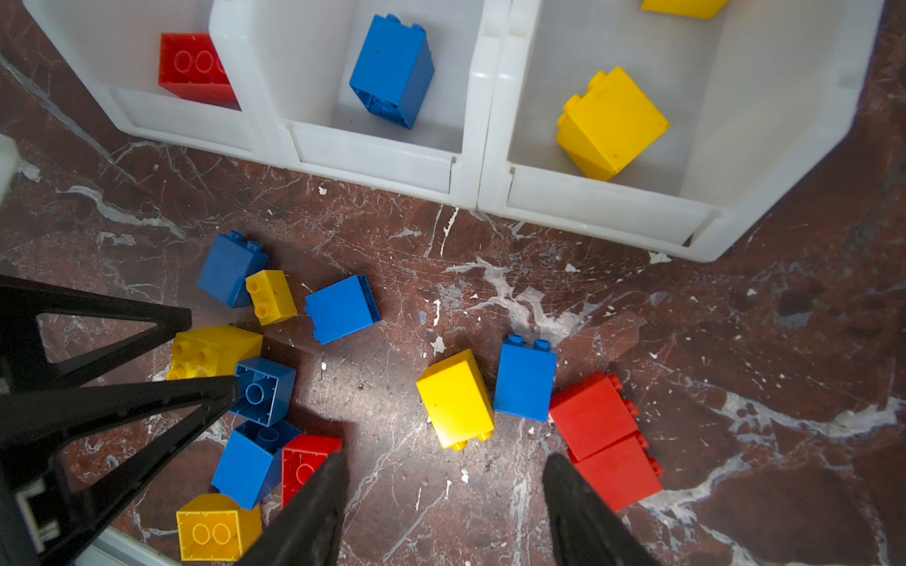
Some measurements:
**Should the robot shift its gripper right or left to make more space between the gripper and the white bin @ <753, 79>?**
left

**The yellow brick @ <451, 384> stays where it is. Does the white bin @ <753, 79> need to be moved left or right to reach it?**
left

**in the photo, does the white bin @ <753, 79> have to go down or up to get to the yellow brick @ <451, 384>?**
down

